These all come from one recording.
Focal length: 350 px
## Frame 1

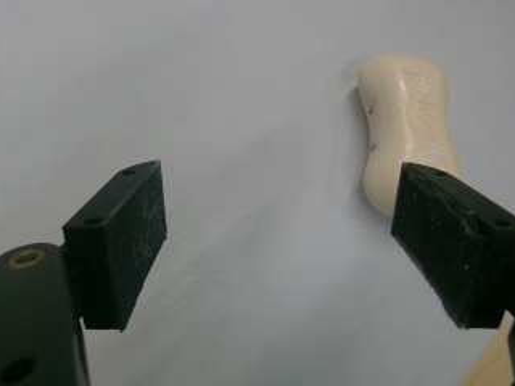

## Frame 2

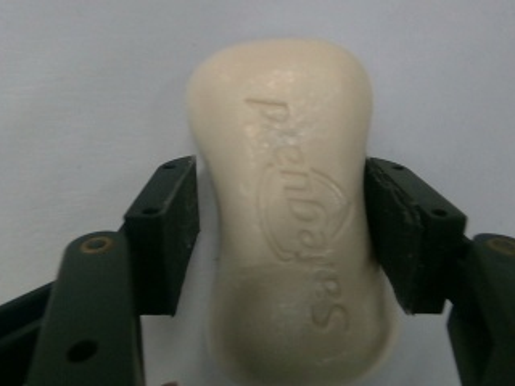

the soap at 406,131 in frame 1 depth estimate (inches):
7
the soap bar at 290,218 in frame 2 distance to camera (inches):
3
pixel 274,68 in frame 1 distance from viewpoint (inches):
8
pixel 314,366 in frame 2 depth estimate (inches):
3
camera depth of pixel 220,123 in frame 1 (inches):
7
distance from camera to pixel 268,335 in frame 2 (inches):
3
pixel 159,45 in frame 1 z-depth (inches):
8
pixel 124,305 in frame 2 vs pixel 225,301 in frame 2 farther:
pixel 225,301 in frame 2
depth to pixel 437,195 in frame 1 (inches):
3
